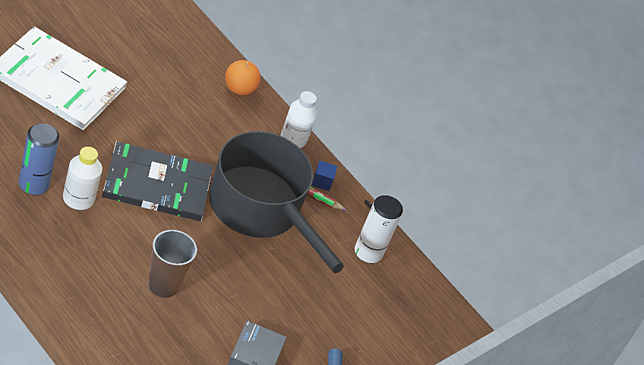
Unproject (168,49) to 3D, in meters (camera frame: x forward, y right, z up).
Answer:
(3.242, -0.293, 0.254)

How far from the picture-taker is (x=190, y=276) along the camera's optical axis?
2.898m

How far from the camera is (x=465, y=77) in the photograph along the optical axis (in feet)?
15.469

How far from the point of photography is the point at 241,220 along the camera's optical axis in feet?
9.723

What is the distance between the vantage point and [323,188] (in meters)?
3.105

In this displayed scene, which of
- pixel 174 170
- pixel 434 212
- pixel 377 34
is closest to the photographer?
pixel 174 170

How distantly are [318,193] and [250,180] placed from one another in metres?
0.125

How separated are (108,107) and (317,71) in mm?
1532

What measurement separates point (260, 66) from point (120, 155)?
1559 mm

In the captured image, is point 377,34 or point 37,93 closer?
point 37,93

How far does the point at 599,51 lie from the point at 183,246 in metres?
2.398

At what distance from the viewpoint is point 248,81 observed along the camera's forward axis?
3170mm

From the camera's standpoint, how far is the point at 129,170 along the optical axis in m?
2.996

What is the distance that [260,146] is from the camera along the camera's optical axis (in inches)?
120.25

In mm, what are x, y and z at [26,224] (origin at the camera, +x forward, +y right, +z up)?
(2881, -502, -72)

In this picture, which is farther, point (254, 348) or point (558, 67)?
point (558, 67)

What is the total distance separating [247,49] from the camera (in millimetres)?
4570
